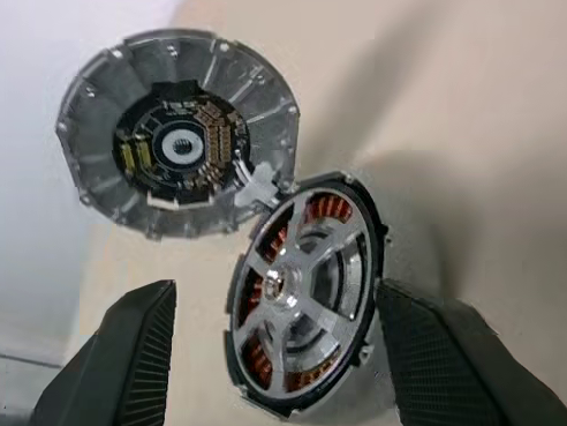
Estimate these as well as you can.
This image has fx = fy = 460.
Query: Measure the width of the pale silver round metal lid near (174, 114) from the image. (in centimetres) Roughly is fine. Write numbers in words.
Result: nine centimetres
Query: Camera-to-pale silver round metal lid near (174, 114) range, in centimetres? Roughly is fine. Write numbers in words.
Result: seventeen centimetres
